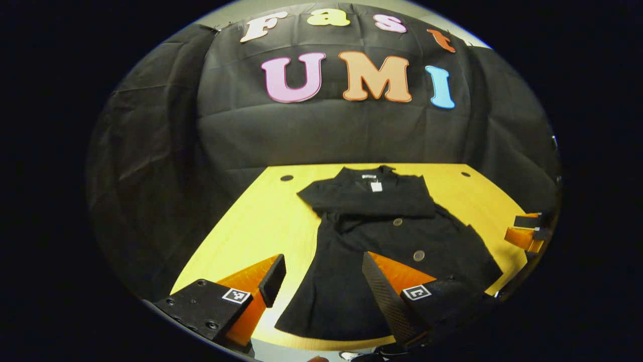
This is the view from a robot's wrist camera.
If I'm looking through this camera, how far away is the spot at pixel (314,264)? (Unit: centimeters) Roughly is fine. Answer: 24 cm from the camera.
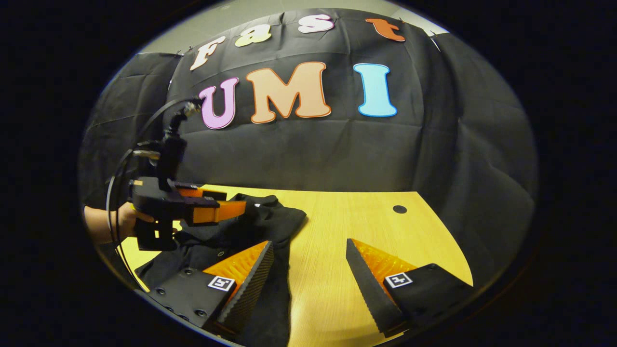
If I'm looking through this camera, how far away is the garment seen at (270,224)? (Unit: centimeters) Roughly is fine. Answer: 45 cm from the camera.
